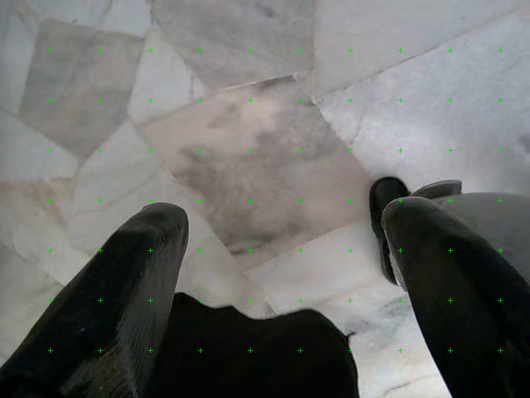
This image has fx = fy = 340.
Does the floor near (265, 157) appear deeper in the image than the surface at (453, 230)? yes
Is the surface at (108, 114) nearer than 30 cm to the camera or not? no
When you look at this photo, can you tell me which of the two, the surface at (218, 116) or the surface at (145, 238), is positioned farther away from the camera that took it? the surface at (218, 116)
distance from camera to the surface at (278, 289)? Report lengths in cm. 66 cm
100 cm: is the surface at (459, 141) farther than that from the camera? no
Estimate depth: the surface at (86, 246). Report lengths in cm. 76 cm
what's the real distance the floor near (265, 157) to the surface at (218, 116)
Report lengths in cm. 12 cm
